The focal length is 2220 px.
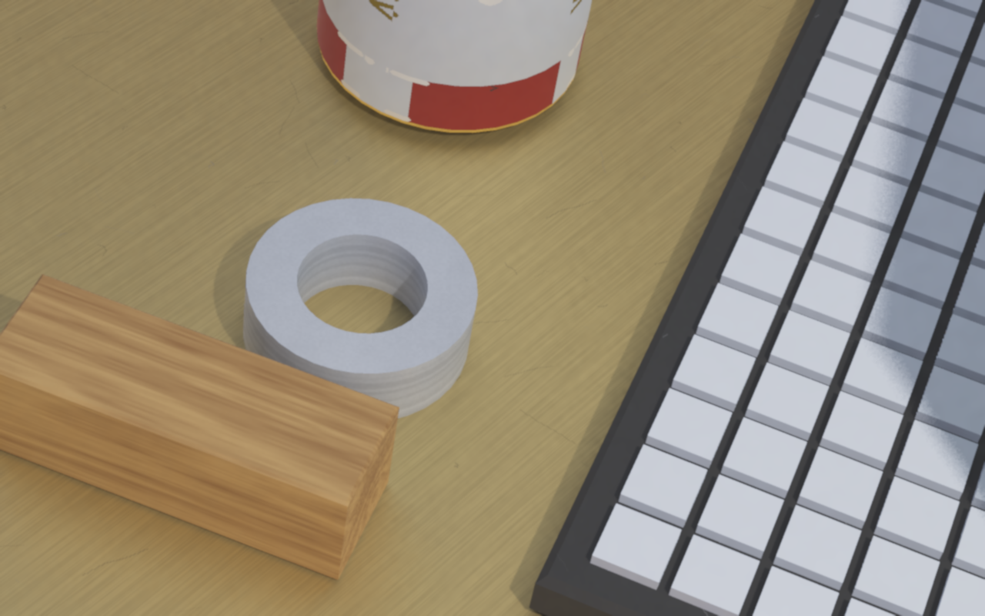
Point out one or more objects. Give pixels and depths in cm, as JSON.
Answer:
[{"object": "block", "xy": [192, 425], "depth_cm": 49.2}]

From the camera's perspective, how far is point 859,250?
1.873ft

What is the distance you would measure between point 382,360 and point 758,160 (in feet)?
0.423

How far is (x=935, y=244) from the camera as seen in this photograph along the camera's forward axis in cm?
57.7

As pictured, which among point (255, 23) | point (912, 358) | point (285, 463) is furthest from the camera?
point (255, 23)

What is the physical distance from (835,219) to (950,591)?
0.376 feet

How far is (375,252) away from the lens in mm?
555

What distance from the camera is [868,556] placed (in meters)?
0.508

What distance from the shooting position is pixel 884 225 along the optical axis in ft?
1.899

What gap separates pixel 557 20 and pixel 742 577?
6.43 inches

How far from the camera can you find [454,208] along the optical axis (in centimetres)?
58.6

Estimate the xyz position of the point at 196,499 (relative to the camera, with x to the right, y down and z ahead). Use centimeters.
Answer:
(-6.7, 4.3, 50.2)

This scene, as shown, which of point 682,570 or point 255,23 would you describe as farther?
point 255,23

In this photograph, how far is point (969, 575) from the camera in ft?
1.666

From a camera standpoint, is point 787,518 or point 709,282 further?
point 709,282

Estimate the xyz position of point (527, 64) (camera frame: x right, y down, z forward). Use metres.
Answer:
(0.009, -0.064, 0.587)

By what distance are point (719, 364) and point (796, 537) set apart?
0.170ft

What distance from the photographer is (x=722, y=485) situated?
516 millimetres
